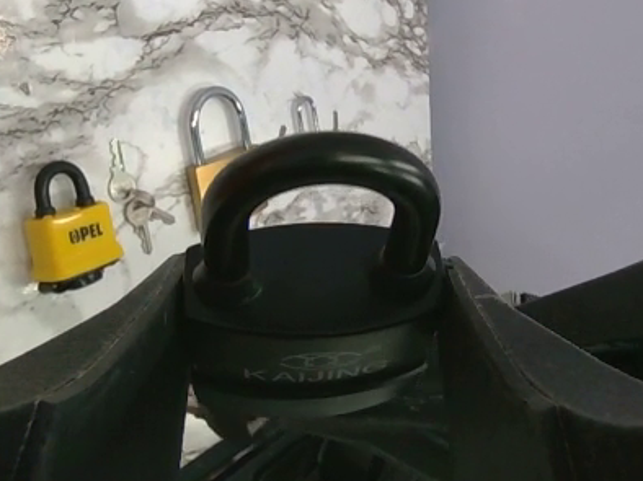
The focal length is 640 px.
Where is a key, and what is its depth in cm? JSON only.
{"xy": [121, 180], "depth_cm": 40.4}
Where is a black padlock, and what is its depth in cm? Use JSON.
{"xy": [309, 317], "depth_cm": 11.7}
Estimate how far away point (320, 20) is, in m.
0.570
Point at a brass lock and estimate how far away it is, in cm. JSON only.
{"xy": [201, 167], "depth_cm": 44.2}
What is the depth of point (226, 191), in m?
0.101
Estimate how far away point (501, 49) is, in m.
0.743
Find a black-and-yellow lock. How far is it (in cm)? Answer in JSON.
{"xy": [74, 245], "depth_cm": 34.6}
